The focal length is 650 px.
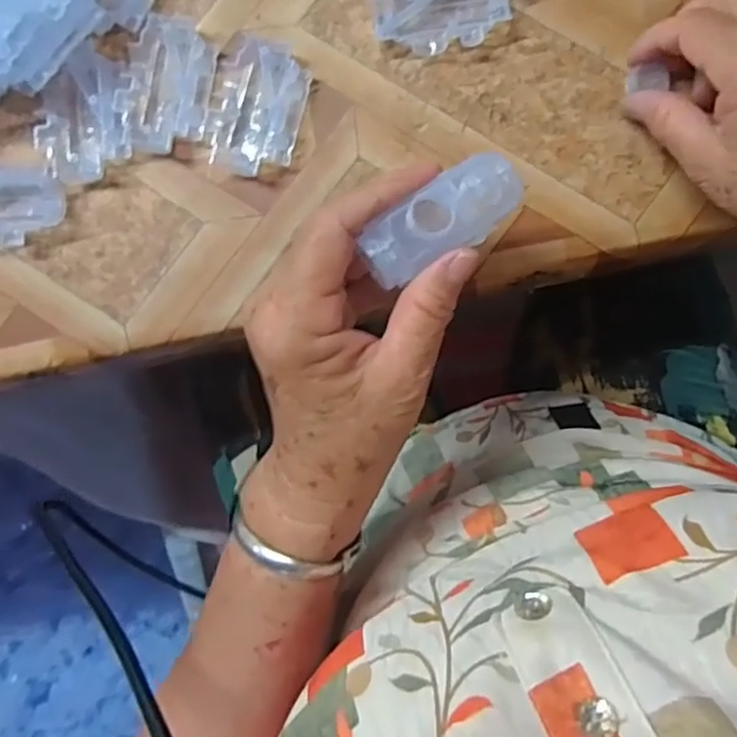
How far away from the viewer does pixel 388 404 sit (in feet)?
0.821

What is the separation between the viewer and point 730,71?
24.1 cm

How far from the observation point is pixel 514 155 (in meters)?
0.317

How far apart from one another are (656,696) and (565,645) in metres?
0.030

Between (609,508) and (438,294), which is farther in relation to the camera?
(609,508)

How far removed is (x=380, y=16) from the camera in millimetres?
317

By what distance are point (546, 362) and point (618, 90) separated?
217mm

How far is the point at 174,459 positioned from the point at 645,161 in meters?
0.541

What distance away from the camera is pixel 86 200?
348 millimetres

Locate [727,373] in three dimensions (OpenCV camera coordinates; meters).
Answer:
(0.256, 0.001, 0.440)

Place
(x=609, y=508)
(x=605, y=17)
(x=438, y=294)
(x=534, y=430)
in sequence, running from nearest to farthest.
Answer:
(x=438, y=294) < (x=609, y=508) < (x=605, y=17) < (x=534, y=430)

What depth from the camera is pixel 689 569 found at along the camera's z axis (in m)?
0.229

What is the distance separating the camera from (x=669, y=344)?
0.437 meters

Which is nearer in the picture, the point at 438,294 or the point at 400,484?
the point at 438,294

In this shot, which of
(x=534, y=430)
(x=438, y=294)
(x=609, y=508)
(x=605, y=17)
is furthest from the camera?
(x=534, y=430)

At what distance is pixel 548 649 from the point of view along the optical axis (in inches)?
8.71

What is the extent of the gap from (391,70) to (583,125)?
4.11 inches

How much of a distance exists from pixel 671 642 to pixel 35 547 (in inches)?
39.37

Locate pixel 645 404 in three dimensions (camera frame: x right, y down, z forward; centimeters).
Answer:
(19.2, 2.2, 43.5)

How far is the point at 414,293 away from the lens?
0.822 ft

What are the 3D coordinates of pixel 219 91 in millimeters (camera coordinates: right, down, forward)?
(-76, -146, 327)

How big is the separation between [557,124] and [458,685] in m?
0.256

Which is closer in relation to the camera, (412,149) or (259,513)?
(259,513)
